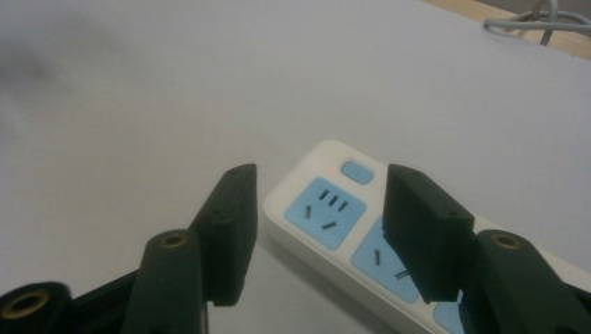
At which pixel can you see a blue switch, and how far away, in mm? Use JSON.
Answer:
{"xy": [356, 170], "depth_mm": 181}

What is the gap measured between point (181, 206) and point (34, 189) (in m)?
0.11

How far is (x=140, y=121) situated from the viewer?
0.25m

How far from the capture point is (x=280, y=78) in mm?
280

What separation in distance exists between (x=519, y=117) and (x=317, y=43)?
0.20m

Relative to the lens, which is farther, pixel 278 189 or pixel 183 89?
pixel 183 89

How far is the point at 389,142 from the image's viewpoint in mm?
231

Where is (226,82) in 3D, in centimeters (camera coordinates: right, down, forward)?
(-6.3, -7.7, 27.8)

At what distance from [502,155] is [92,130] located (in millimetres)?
319

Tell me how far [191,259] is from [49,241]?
0.18 metres

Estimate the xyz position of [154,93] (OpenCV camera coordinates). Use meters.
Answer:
(-0.126, -0.065, 0.271)

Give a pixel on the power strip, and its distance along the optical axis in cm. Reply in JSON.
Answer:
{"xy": [349, 209], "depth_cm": 16.4}

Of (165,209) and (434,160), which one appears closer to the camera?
(165,209)

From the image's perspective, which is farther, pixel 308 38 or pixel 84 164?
pixel 308 38

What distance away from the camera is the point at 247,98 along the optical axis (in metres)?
0.27

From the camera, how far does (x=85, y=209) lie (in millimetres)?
200

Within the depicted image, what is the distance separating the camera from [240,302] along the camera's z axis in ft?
0.54

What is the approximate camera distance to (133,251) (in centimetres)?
18.2

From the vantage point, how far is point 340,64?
291 mm
